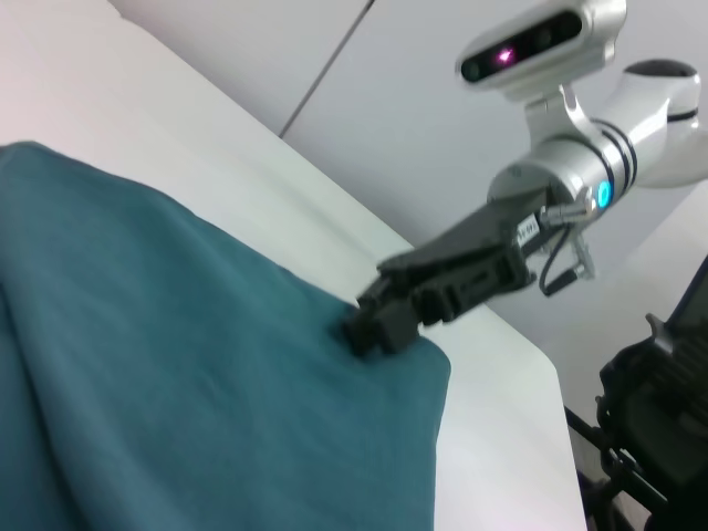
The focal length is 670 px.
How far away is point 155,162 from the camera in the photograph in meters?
0.481

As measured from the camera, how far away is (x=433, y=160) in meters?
0.738

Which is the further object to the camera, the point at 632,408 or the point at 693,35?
the point at 632,408

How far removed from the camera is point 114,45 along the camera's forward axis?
623 mm

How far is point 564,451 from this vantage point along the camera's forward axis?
1.799 ft

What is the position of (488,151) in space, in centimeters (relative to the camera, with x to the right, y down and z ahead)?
(15.1, -12.8, 72.3)

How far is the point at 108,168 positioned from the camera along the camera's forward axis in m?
0.431

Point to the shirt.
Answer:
(188, 387)

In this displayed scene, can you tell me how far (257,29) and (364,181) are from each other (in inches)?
7.94

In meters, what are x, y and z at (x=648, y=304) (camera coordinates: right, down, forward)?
(1.048, 0.120, 2.362)

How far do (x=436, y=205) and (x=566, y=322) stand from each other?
197 mm

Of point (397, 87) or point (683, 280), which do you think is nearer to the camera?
point (397, 87)

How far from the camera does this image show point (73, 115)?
0.458 metres

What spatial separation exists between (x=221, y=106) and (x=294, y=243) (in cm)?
23.6

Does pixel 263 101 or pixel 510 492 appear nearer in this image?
pixel 510 492

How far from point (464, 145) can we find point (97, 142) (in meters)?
0.404

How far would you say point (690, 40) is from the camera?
0.657 m

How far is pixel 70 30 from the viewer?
1.915 feet
